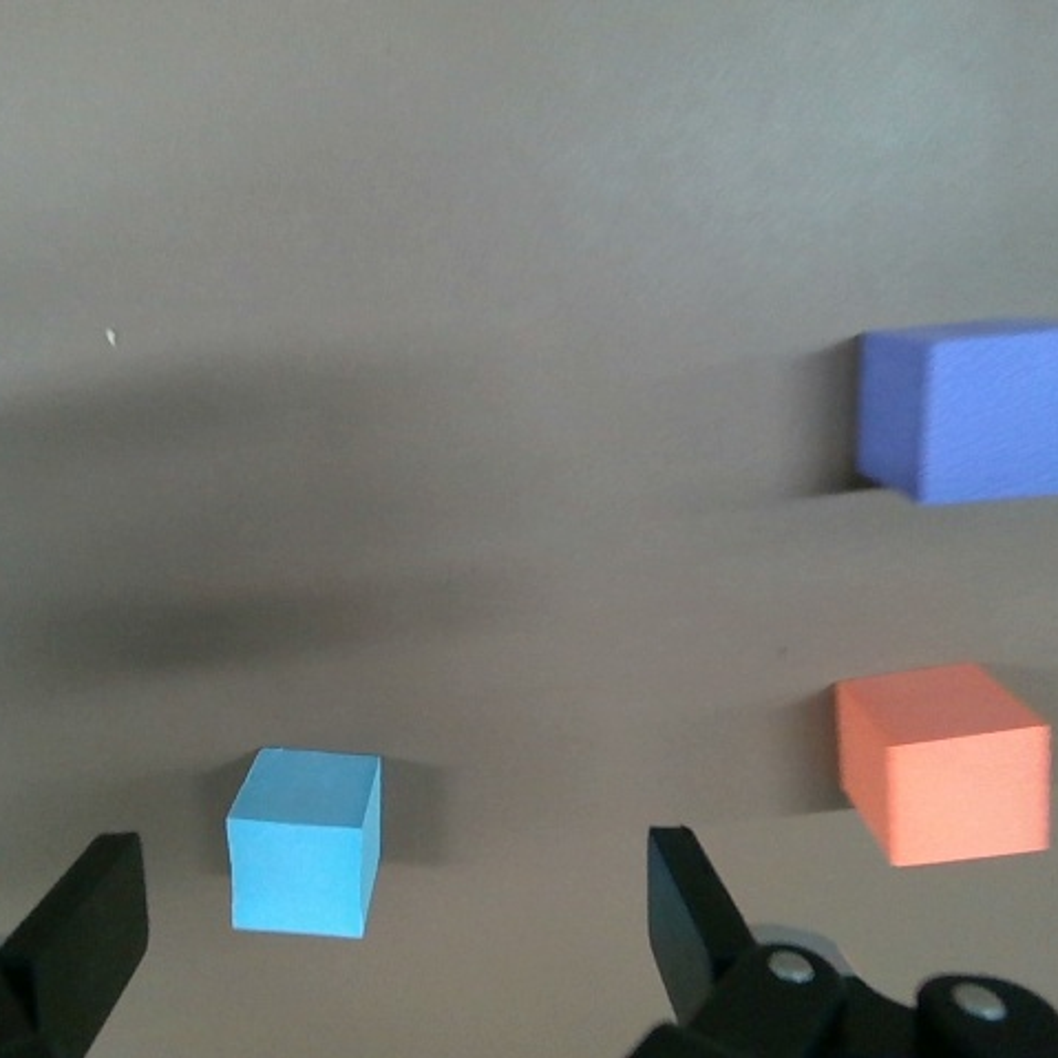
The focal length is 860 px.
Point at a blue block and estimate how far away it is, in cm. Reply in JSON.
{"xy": [305, 842], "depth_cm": 37.0}
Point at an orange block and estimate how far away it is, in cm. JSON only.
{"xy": [942, 763], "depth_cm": 35.3}
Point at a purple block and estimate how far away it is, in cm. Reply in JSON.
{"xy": [977, 411], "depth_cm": 30.6}
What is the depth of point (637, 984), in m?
0.46
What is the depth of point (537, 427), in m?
0.38
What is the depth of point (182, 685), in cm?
43.0
